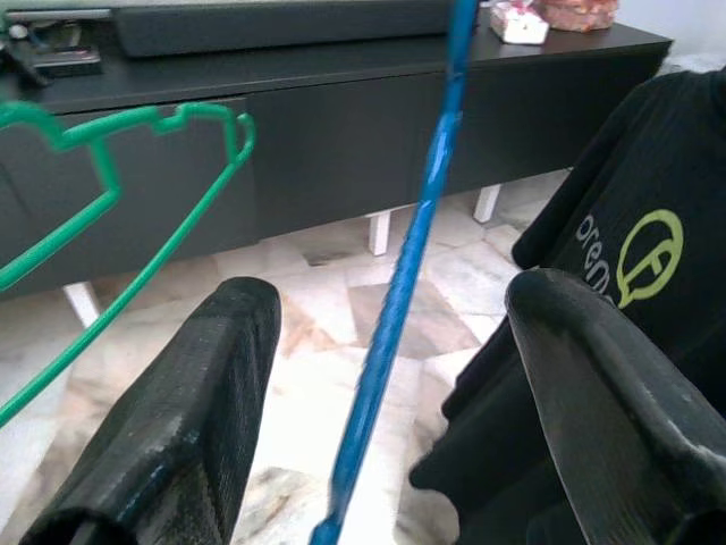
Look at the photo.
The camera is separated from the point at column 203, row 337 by 0.070 meters.
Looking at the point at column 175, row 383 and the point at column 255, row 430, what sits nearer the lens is the point at column 175, row 383.
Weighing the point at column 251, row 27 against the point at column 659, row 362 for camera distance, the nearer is the point at column 659, row 362.
